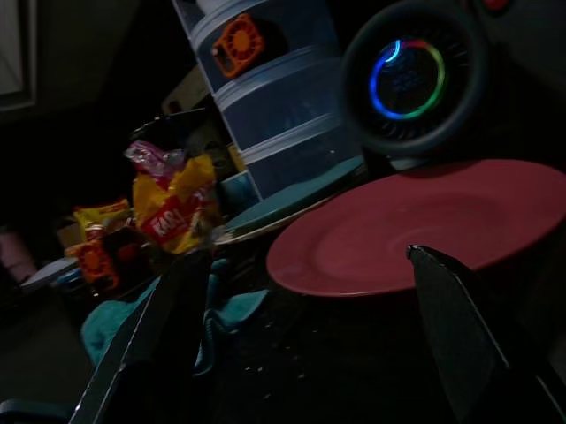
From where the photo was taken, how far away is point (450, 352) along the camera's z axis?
3.20 inches

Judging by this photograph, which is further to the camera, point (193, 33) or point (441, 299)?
point (193, 33)

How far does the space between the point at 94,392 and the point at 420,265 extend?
3.26 inches

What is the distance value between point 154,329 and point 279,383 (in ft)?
0.481

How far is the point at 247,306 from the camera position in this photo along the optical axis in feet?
0.923

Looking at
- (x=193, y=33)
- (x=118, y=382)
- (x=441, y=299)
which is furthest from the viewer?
(x=193, y=33)

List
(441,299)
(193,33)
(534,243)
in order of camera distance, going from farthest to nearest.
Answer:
1. (193,33)
2. (534,243)
3. (441,299)

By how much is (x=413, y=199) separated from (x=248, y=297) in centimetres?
16.8

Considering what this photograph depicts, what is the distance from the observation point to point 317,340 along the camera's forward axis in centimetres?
21.8

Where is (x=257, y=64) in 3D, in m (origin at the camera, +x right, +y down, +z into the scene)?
(-0.036, -0.218, 0.552)

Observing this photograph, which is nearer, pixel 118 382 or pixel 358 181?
pixel 118 382

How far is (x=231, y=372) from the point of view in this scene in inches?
8.80

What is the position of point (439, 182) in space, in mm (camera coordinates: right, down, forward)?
(139, -21, 315)

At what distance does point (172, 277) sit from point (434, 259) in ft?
0.220

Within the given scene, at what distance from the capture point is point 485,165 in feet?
0.939

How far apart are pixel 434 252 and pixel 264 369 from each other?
0.152m

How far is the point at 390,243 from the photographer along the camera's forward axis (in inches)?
10.61

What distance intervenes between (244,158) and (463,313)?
0.537m

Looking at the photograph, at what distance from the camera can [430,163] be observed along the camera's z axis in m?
0.345

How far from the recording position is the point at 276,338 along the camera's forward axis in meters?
0.237

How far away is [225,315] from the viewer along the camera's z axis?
0.908 ft

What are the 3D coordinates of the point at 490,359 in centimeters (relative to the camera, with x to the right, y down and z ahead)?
(3.9, 2.9, 6.7)

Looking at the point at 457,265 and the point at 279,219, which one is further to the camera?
the point at 279,219
